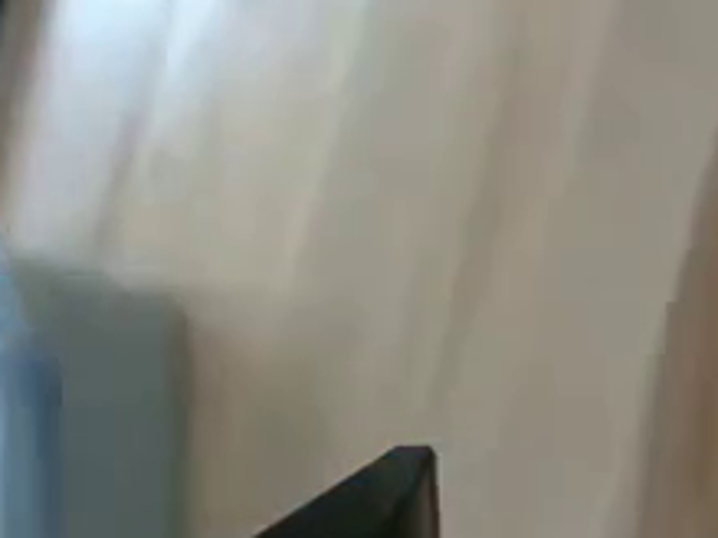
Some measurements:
camera to point (644, 431) longer than camera to point (11, 224)? Format: JSON Answer: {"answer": false}
depth of point (552, 221)
[millimeters] Format: JSON Answer: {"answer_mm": 321}
Along the viewing direction, how far away is point (555, 34)? [millimeters] Format: JSON Answer: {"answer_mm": 329}
does point (414, 136) exceed 200 millimetres in distance from the camera
Format: JSON Answer: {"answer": true}
Estimate the real-world distance between point (670, 277) and point (398, 496). [millimeters] Format: JSON Answer: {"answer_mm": 222}
